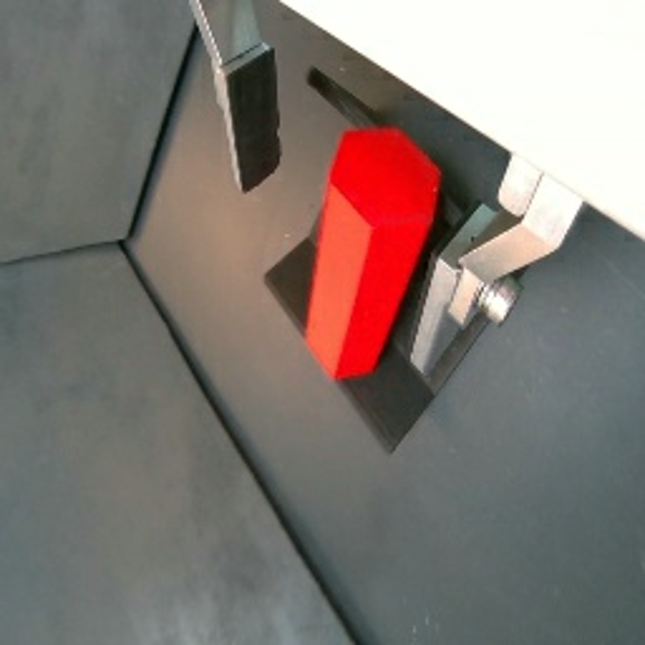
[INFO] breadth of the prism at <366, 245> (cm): 4
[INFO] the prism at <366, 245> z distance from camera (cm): 16
